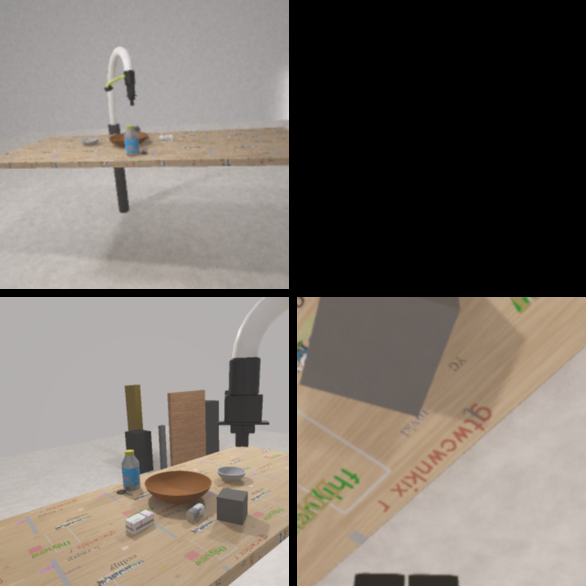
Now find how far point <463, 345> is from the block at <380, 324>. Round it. 8 centimetres
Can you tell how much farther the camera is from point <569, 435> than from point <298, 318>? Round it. 96 centimetres
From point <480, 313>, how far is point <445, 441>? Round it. 9 centimetres
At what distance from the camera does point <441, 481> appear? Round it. 132 centimetres
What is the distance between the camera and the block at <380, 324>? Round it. 22 centimetres
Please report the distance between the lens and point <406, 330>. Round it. 23 centimetres
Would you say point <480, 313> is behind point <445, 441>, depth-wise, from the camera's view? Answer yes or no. no
